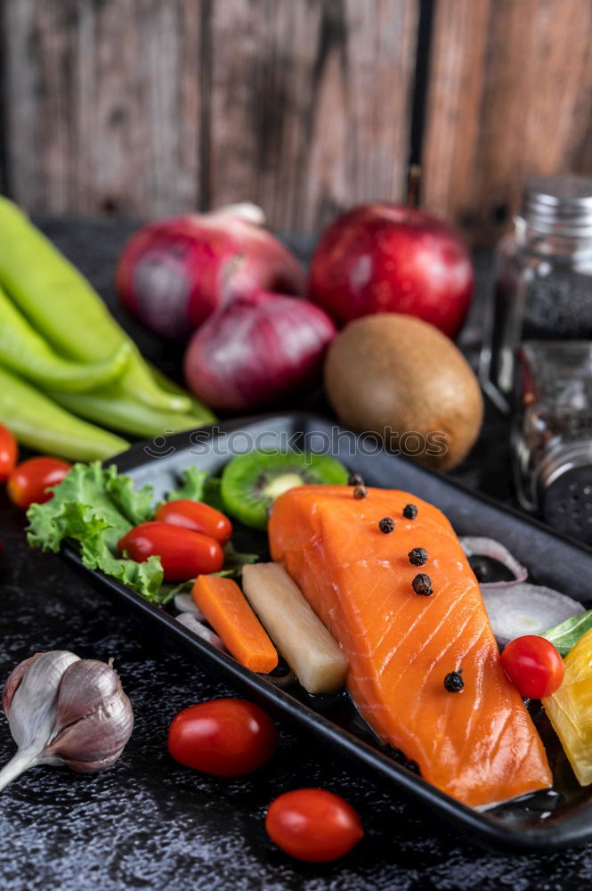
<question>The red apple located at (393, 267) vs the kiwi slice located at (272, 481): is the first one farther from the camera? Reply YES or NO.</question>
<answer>YES</answer>
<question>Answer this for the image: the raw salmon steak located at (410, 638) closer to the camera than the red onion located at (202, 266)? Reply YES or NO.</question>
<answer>YES</answer>
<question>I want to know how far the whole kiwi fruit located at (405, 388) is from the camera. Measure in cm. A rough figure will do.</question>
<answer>Around 58 cm.</answer>
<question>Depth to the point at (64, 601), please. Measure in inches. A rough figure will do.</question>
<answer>The camera is 20 in from the point at (64, 601).</answer>
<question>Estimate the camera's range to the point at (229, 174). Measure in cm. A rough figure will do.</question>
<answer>Estimated at 86 cm.</answer>
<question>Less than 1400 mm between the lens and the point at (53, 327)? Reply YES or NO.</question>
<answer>YES</answer>
